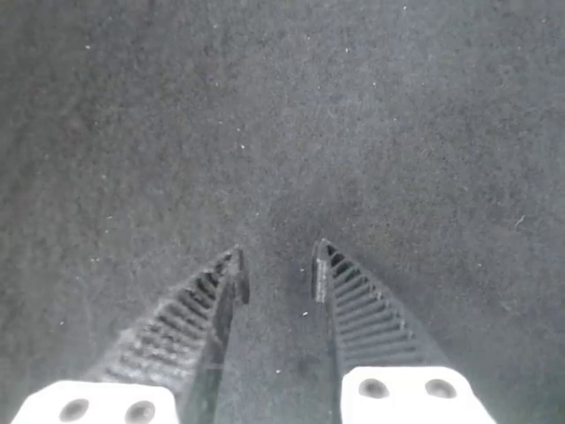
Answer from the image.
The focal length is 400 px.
(1) Okay, the spot at x=391, y=103 versus the spot at x=450, y=403: which one's closer to the camera? Answer in a sentence.
Solution: Out of the spot at x=391, y=103 and the spot at x=450, y=403, closest to the camera is the spot at x=450, y=403.
(2) Distance from camera: which is greater, the spot at x=221, y=314 or the spot at x=465, y=142? Answer in a sentence.
Solution: Checking the spot at x=221, y=314 against the spot at x=465, y=142, the farther from the camera turns out to be the spot at x=465, y=142.
(3) What's the range from the camera to the spot at x=34, y=184 (millimeters)? Answer in a sentence.
Solution: The distance between the lens and the spot at x=34, y=184 is 145 mm.
(4) Distance of the spot at x=77, y=240 from the lens (millimeters)? Answer in a sentence.
Solution: The depth of the spot at x=77, y=240 is 144 mm.
(5) depth from camera for the spot at x=155, y=18
I need it in millimeters. Answer in a sentence.
Solution: The image puts the spot at x=155, y=18 at a depth of 143 mm.
